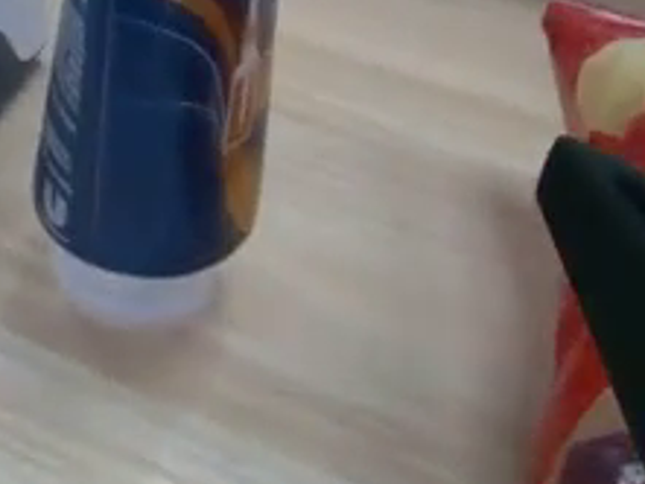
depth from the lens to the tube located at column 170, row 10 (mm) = 183
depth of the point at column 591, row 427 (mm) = 201
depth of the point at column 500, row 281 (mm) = 299
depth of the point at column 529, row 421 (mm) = 264
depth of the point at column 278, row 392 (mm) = 254
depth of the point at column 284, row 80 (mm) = 354
